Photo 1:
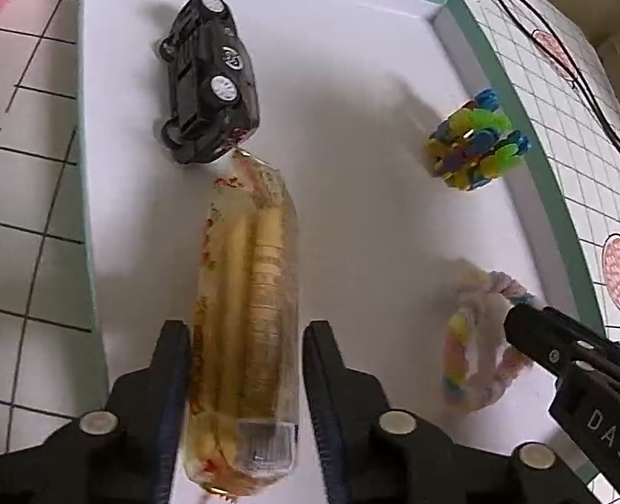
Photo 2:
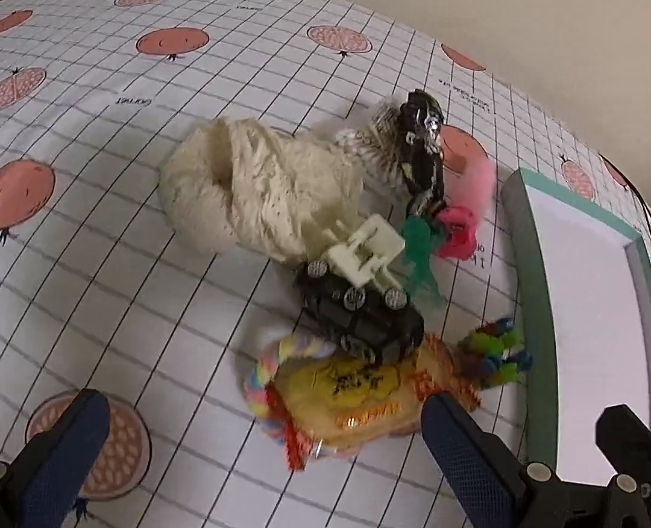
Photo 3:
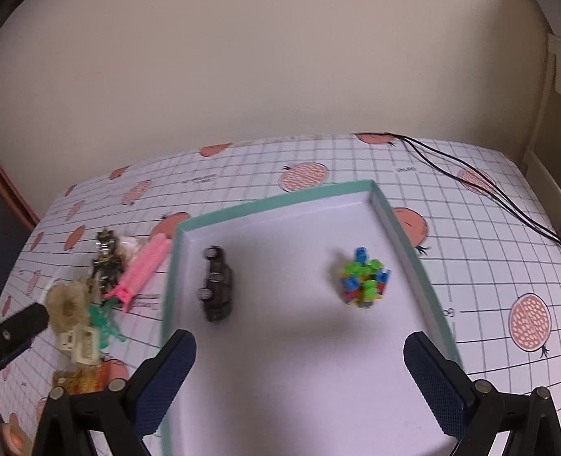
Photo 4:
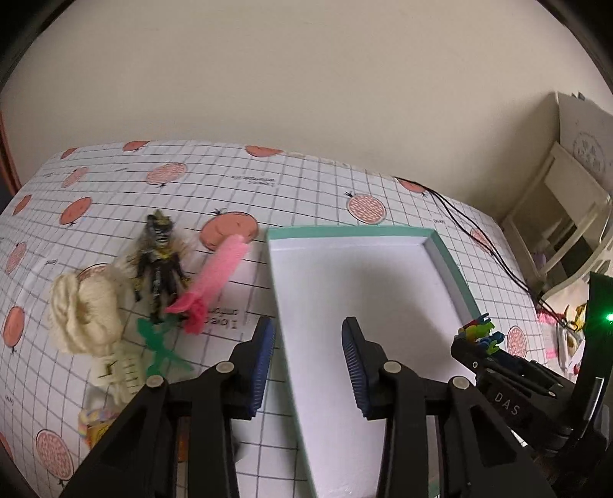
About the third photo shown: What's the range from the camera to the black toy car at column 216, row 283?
Around 20.9 centimeters.
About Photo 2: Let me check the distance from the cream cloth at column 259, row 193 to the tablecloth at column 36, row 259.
My estimate is 14.4 centimeters.
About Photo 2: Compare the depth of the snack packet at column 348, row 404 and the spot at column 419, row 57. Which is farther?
The farther one is the spot at column 419, row 57.
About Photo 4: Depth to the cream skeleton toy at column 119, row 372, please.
I'd estimate 11.6 centimeters.
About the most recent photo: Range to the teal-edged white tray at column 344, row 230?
26.1 centimeters or so.
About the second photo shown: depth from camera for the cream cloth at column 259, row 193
I'd say 18.9 centimeters.
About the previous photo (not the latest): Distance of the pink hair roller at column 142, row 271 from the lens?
Approximately 25.3 centimeters.
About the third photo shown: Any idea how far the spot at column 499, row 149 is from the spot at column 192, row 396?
About 64.5 centimeters, straight-line.
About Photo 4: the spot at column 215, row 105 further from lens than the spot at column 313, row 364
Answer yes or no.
Yes
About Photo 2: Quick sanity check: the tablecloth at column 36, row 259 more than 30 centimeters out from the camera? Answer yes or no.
No
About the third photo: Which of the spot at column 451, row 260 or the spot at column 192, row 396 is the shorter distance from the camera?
That would be the spot at column 192, row 396.
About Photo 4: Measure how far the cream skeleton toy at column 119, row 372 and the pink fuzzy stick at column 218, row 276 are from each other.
Just about 12.1 centimeters.
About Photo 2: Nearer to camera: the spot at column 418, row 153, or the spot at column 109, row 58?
The spot at column 418, row 153 is closer to the camera.
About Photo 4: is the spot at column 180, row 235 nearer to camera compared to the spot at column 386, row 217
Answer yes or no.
Yes
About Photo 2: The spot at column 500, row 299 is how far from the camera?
The spot at column 500, row 299 sits about 25.1 centimeters away.
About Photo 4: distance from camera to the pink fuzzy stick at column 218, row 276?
Close to 19.8 centimeters.
